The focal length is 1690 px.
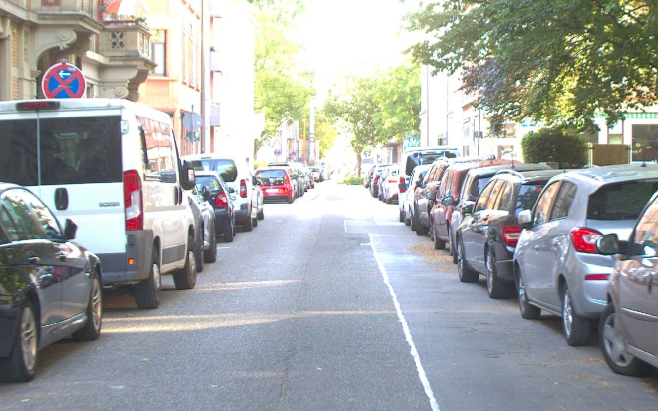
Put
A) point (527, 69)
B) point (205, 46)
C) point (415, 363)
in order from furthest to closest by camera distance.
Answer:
point (205, 46) → point (527, 69) → point (415, 363)

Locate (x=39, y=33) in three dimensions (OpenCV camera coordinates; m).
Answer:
(-5.93, -3.50, 34.60)

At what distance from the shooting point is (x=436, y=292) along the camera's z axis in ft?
64.9

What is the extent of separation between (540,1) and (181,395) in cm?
2543

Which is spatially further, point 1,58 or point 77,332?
point 1,58

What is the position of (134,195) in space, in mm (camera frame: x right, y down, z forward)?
(-1951, -100, 16902)

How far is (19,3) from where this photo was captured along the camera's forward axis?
31731mm

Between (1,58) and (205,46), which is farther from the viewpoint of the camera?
(205,46)

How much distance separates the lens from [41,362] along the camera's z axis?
11.8 m

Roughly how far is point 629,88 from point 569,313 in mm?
21856

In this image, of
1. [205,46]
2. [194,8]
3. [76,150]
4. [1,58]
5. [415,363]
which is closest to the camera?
[415,363]

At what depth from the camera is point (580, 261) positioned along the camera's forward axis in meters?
13.8

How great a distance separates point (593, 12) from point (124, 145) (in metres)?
20.4

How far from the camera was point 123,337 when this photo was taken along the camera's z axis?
14.8 m

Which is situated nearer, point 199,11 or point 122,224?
point 122,224

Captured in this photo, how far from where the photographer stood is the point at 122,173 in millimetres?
16826

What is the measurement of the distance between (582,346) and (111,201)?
5.30 m

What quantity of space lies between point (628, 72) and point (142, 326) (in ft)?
73.8

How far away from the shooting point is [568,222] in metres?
14.8

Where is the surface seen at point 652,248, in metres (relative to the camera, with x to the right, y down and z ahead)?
(2.22, 0.29, 11.50)

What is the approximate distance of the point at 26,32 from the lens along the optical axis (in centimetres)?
3343

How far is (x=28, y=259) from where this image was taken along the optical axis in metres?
11.3

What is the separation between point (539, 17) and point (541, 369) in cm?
2453
